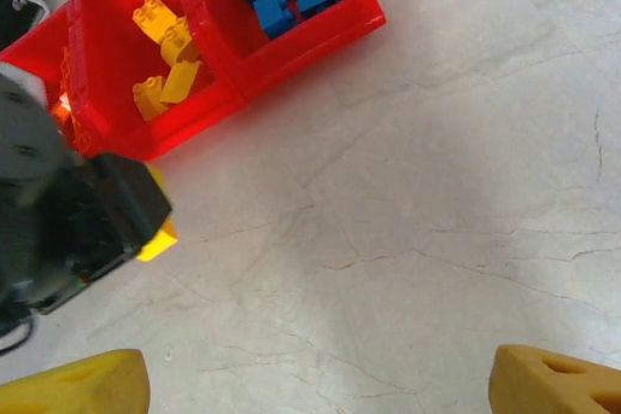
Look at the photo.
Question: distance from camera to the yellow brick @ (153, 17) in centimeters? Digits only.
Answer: 44.1

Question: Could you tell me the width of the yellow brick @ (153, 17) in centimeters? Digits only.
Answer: 3.3

